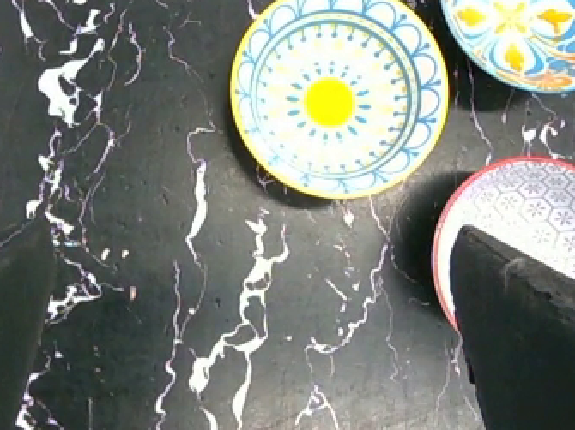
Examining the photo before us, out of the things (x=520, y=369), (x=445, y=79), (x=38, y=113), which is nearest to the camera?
(x=520, y=369)

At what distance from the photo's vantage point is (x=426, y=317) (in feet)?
1.406

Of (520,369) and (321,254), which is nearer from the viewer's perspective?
(520,369)

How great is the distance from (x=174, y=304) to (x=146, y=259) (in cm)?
3.2

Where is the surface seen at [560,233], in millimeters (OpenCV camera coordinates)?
(159, 10, 401)

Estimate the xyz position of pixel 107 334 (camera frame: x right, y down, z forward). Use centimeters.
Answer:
(-10.8, 7.1, 40.6)

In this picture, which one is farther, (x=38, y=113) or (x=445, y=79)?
(x=38, y=113)

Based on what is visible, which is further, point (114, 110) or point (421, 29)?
point (114, 110)

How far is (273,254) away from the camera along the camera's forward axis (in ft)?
1.373

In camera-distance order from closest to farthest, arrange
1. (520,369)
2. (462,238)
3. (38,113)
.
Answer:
1. (520,369)
2. (462,238)
3. (38,113)

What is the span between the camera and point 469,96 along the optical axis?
436mm

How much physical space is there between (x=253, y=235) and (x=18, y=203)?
5.68 inches

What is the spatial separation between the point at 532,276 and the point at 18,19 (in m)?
0.382

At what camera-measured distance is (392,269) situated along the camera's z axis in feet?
1.400

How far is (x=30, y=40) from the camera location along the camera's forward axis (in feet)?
1.327

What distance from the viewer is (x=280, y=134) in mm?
404

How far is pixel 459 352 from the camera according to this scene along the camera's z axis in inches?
16.94

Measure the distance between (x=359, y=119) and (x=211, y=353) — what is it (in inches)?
6.64

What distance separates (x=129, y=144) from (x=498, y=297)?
0.324 metres

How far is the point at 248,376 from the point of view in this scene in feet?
1.361

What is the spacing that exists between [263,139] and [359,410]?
17.5 cm

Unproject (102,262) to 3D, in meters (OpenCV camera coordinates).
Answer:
(-0.112, 0.029, 0.406)

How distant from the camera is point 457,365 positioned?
430 millimetres
